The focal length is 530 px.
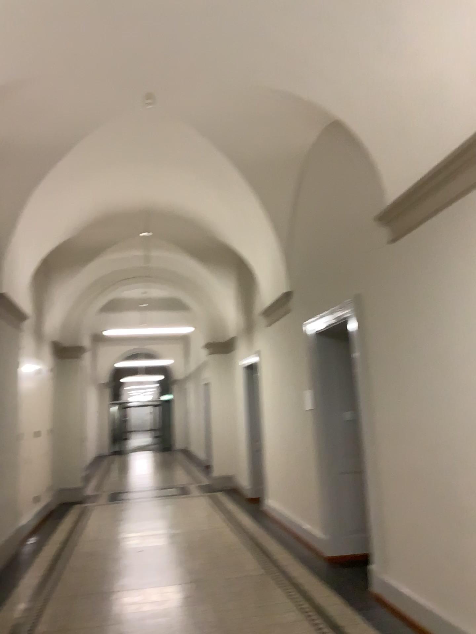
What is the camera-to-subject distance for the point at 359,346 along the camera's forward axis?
4.37 m

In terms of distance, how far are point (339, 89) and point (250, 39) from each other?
32.4 inches

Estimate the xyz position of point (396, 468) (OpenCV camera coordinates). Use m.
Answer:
(1.14, 1.12, 3.76)

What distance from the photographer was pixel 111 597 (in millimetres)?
4445

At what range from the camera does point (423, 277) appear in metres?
3.56

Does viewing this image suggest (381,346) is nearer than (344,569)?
Yes

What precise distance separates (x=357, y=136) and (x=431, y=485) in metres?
2.60

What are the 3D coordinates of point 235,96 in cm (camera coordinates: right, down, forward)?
(-1, -200, 495)

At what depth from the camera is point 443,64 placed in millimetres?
3223

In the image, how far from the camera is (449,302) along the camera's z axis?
3.33m

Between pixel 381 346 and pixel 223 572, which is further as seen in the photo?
pixel 223 572

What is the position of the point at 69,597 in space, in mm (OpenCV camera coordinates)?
(-1411, 2418, 4453)

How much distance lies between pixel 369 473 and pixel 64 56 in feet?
13.7

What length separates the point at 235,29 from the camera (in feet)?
13.5

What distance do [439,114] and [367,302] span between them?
1.53 meters

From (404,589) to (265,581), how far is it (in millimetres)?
1405

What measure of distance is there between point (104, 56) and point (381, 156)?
2505 millimetres

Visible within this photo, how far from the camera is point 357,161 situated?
4.29 m

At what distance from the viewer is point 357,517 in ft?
14.6

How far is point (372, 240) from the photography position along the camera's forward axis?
13.8 ft
